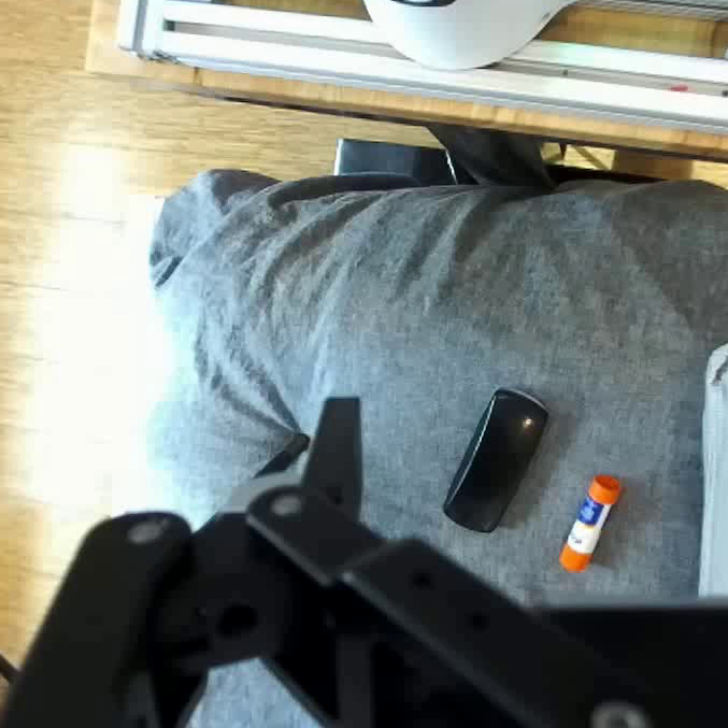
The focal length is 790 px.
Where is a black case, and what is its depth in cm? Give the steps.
Pixel: (498, 459)
Edges: (468, 448), (526, 475)
Size in pixels = sqrt((526 - 468)^2 + (475 - 448)^2) = 64 px
Physical size: about 6.5 cm
Depth = focal length * physical size / size in pixels = 790 * 6.5 / 64 = 80.2 cm
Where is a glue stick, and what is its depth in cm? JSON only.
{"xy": [589, 524], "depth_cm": 78.0}
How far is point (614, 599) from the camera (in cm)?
81.1
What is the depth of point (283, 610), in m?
0.115
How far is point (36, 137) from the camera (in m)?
1.517
